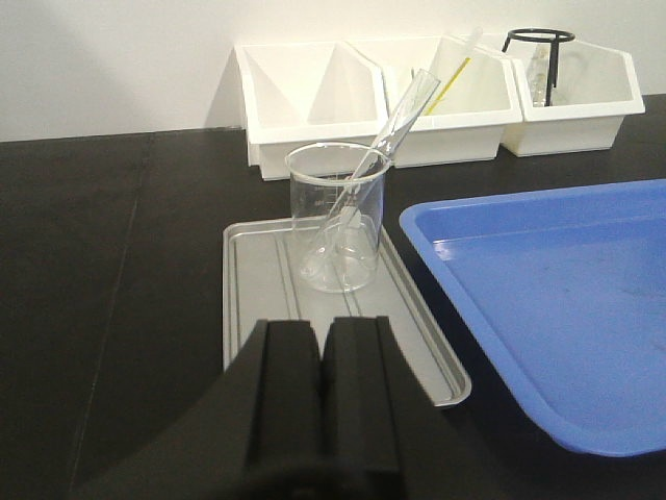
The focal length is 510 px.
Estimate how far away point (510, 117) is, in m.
0.585
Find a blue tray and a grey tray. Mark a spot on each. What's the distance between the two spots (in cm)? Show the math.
Blue tray: pixel (554, 275), depth ≈ 41.5 cm
Grey tray: pixel (260, 286), depth ≈ 40.5 cm
Gap across the image ≈ 23.6 cm
Depth gap = 41.5 - 40.5 = 1.0 cm
Total distance = sqrt(gap across the image^2 + depth gap^2) = sqrt(23.6^2 + 1.0^2) = 23.6 cm
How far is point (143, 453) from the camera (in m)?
0.069
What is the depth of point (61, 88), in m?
0.688
